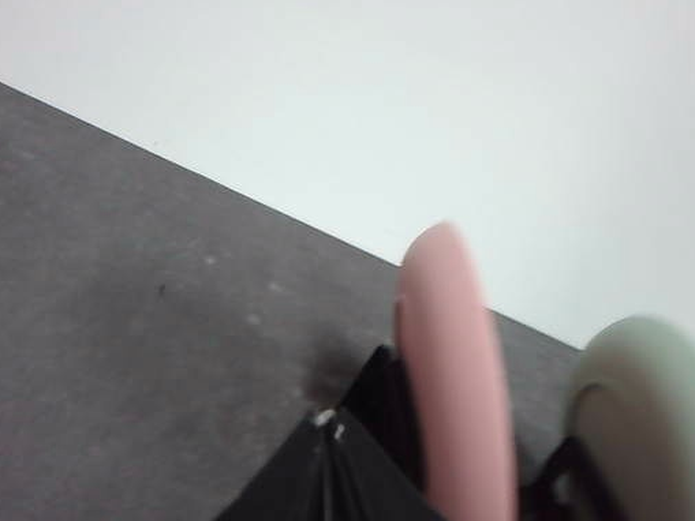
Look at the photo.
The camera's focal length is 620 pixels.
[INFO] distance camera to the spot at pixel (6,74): 67 cm
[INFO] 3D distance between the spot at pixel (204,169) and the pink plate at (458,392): 52 cm
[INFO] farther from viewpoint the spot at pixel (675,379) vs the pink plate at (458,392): the spot at pixel (675,379)
